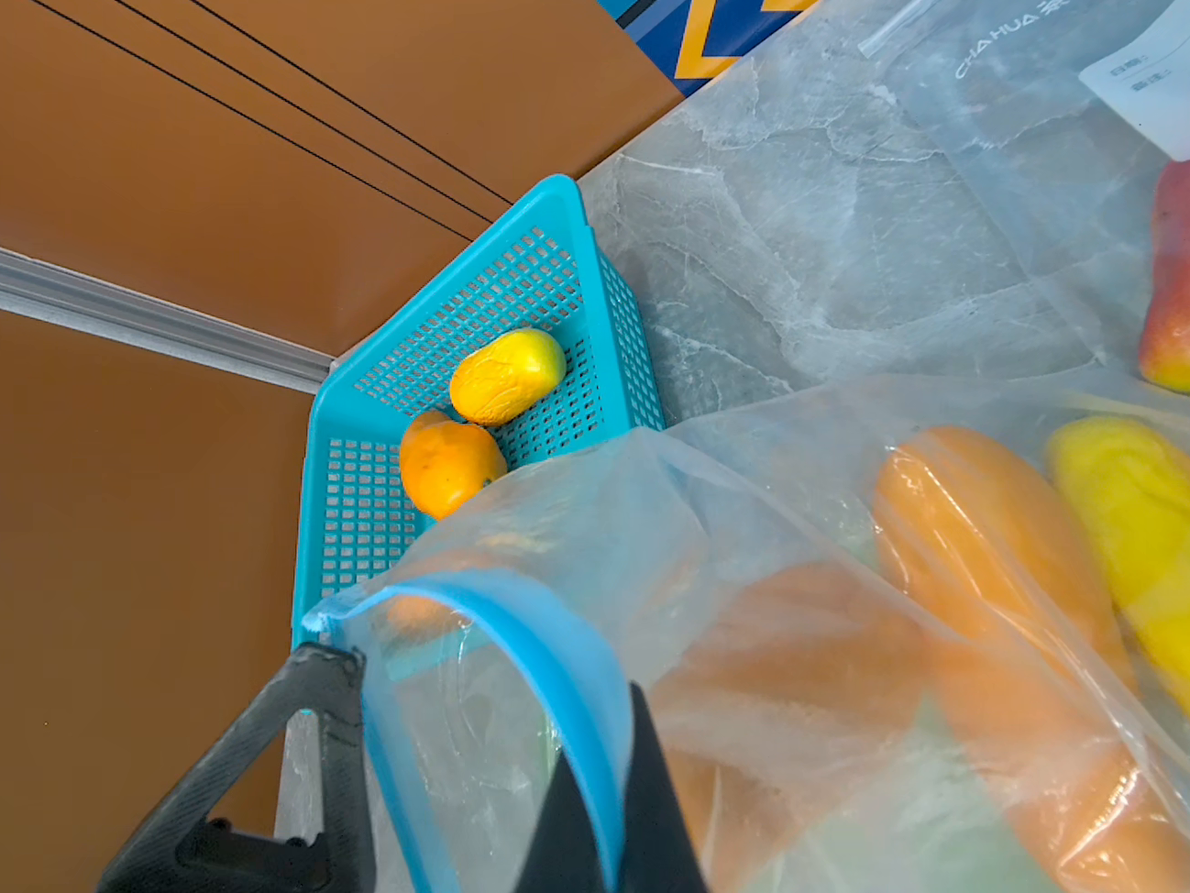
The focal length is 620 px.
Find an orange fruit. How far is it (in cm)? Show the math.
Location: (449, 456)
Edges: (404, 487), (483, 429)
Apparent size = sqrt((483 - 404)^2 + (487 - 429)^2) = 98 px
True size ≈ 7.9 cm
Distance from the camera = focal length * true size / apparent size = 620 * 7.9 / 98 = 50.0 cm
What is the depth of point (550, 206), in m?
0.428
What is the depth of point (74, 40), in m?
0.446
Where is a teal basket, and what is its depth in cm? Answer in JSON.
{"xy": [534, 276], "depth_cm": 48.0}
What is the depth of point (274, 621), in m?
0.731
